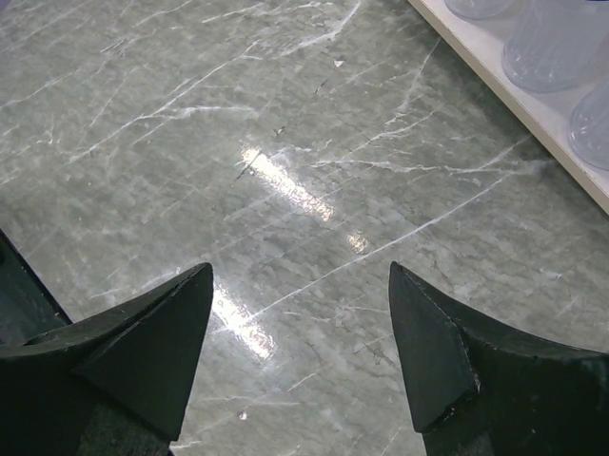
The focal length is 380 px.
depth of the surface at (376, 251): 0.363 m
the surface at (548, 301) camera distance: 0.322 m
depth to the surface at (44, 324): 0.407 m
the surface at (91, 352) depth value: 0.070 m
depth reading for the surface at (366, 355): 0.341 m
